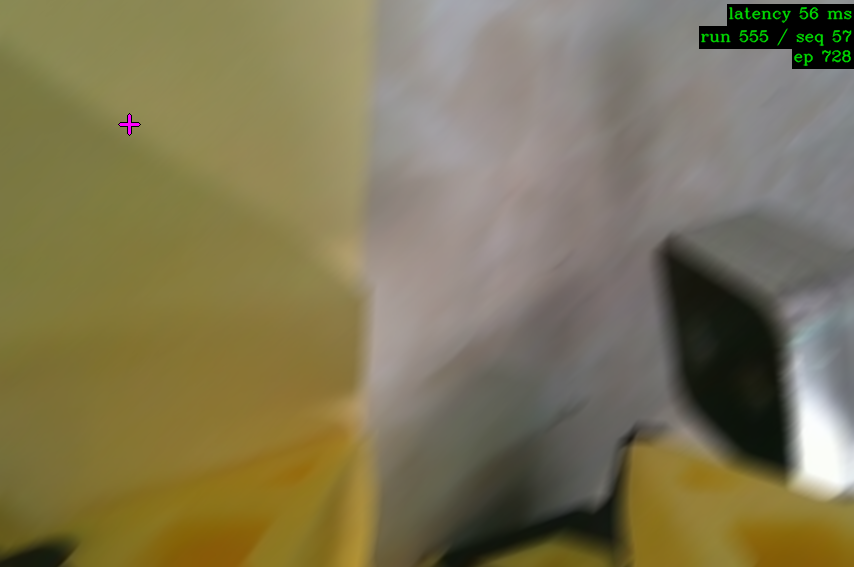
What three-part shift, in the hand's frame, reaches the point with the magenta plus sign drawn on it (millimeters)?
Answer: Left by 40 mm, up by 45 mm and forward by 6 mm.
